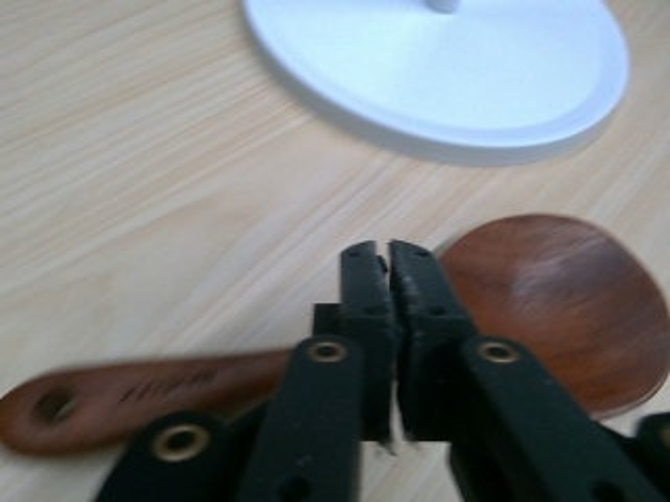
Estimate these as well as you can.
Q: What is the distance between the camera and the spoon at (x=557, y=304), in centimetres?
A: About 16.3 cm
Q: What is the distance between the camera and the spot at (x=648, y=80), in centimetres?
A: About 25.3 cm
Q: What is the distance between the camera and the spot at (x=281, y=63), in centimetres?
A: About 20.5 cm
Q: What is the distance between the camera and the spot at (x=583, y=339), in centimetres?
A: About 15.8 cm
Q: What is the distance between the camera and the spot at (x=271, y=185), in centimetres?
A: About 18.3 cm
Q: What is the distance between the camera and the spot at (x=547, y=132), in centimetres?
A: About 20.4 cm
